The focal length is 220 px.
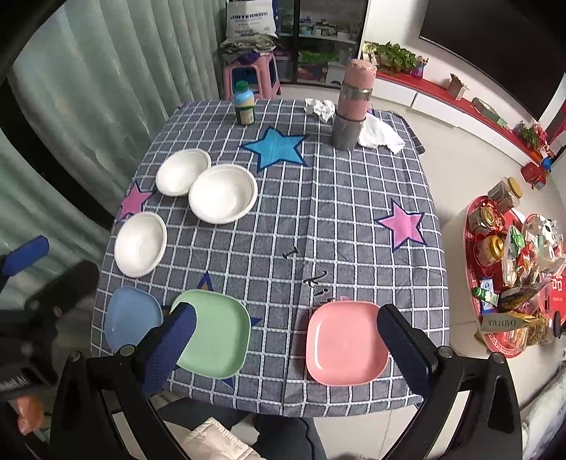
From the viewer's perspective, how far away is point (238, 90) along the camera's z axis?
0.45 m

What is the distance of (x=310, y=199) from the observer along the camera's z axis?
0.44 m

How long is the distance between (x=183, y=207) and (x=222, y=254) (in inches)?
5.91

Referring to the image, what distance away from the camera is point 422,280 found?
0.37m

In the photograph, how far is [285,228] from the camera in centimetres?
41.7

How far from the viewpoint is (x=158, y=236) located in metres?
0.40

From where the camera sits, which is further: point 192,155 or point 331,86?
point 331,86

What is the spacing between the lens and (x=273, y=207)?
1.429ft

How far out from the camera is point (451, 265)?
2.269 feet

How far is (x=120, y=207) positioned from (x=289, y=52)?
1.83 metres

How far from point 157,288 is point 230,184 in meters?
0.26

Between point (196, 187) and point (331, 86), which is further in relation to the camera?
point (331, 86)

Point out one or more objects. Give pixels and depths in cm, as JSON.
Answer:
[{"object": "pink plate", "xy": [345, 341], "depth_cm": 32.8}]

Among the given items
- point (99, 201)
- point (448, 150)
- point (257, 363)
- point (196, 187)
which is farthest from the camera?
point (448, 150)

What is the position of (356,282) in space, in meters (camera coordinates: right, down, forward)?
(0.135, 0.081, 0.374)

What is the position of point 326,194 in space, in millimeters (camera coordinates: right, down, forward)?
(94, -93, 446)

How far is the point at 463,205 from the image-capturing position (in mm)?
1132

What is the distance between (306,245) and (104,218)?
0.72 metres
